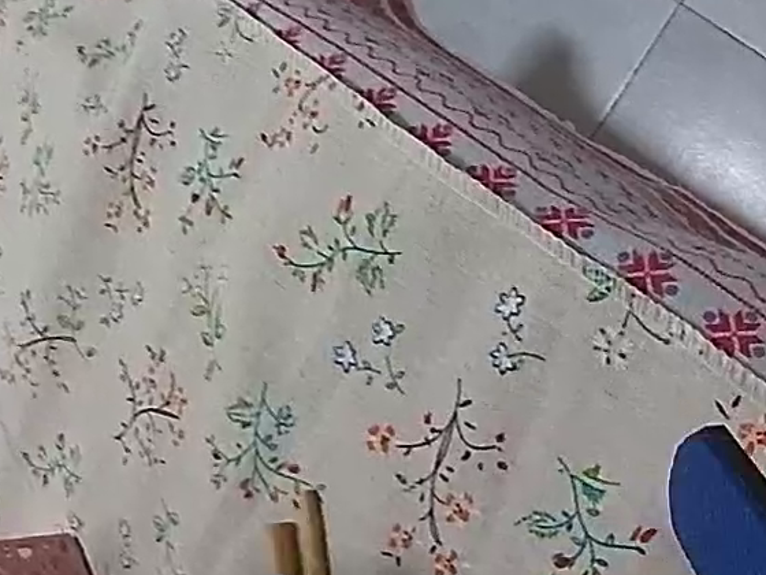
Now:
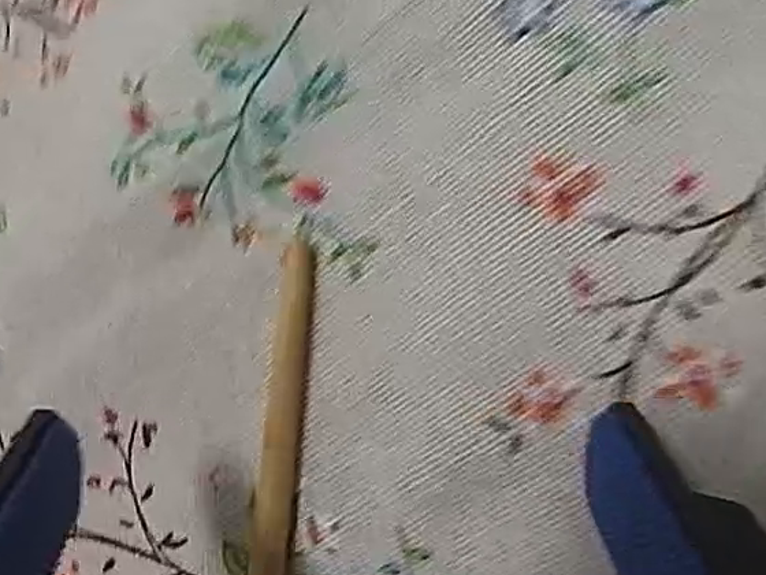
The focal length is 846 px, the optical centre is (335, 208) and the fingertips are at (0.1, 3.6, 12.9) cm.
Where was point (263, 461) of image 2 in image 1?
out of view
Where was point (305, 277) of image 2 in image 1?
[310, 508]
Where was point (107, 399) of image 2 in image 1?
out of view
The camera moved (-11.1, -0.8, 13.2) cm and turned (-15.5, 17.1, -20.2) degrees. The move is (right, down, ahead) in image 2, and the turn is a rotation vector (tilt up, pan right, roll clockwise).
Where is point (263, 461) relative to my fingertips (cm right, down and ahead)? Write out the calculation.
Same point in image 1: out of view, so can't triangulate
Depth ≈ 14.0 cm
Right of the camera = (x − centre x) × depth ÷ focal length = (263 − 335) × 14.0 ÷ 846 = -1.2 cm
Down from the camera = (y − centre y) × depth ÷ focal length = (461 − 208) × 14.0 ÷ 846 = 4.2 cm
Offset = (right, down, depth) − fingertips = (-1.2, 4.2, 14.0) − (0.1, 3.6, 12.9) = (-1.3, 0.6, 1.1) cm
Between the fingers? maybe
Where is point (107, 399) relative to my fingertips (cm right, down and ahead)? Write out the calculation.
Same point in image 1: out of view, so can't triangulate
Depth ≈ 15.6 cm
Right of the camera ≈ -4.4 cm
Down from the camera ≈ 3.7 cm
Offset = (right, down, depth) − fingertips = (-4.4, 3.7, 15.6) − (0.1, 3.6, 12.9) = (-4.5, 0.1, 2.7) cm
Between the fingers? no
